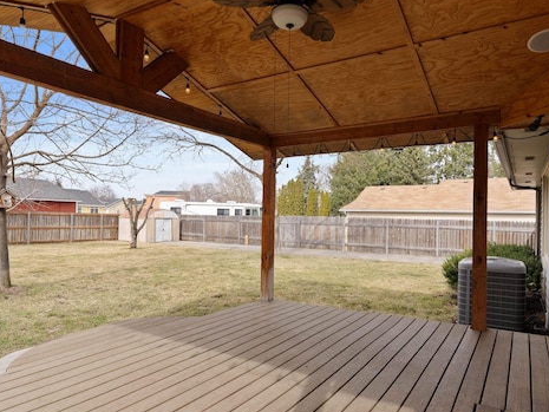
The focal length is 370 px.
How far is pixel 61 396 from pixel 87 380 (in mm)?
225

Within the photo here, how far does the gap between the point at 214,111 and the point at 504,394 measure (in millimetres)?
4082

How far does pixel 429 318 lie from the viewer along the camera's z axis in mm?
4999

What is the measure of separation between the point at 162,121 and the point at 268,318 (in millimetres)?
2345

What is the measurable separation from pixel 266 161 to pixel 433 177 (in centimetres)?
2039

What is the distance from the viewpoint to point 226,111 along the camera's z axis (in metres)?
4.66

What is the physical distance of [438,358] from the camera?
2899 millimetres

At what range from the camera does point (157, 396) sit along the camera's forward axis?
2315mm

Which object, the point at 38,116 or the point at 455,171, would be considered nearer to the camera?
the point at 38,116

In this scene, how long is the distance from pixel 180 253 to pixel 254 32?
10492 millimetres

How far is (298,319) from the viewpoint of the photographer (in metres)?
4.11

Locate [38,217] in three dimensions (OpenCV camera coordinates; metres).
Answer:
(-8.73, 0.46, 14.48)

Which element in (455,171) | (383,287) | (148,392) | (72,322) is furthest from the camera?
(455,171)

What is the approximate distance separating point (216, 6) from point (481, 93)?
2491mm

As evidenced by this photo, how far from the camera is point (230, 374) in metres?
2.62

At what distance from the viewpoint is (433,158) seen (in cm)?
2279

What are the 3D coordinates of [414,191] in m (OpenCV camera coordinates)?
(5.92, -0.59, 15.35)

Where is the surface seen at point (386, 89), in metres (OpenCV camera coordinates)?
(1.12, -1.16, 3.70)

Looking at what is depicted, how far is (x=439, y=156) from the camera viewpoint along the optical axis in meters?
22.7

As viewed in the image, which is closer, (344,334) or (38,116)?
(344,334)

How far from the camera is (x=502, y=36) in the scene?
2755 mm

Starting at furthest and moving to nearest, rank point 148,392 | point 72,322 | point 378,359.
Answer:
1. point 72,322
2. point 378,359
3. point 148,392
